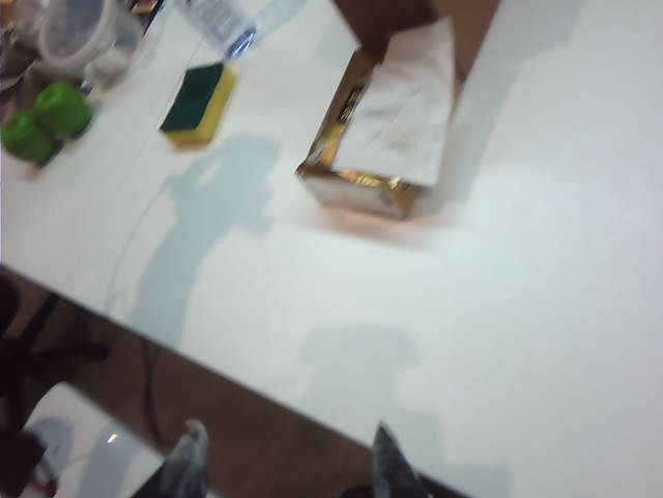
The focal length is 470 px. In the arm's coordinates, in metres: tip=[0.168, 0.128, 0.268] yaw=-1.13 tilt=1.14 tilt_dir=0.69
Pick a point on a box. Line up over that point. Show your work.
Box: at (387, 196)
Going straight down, the gripper lands at: (522, 497)
Error right in the image ~ -0.059 m
Error up in the image ~ 0.210 m
Image right, in the arm's axes = (cos(yaw), sin(yaw)) = (cos(-1.13), sin(-1.13)) = (0.427, -0.904)
Image up, in the arm's axes = (-sin(yaw), cos(yaw)) = (0.904, 0.427)
Move = error right * image right + error up * image up = -0.059 * (0.427, -0.904) + 0.210 * (0.904, 0.427) = (0.165, 0.143) m
Goal = tip + move = (0.168, 0.128) + (0.165, 0.143) = (0.333, 0.271) m
Distance to move = sqrt(0.165**2 + 0.143**2) = 0.218 m
Already lined up (within 0.02 m)? 0.218 >= 0.02, so no
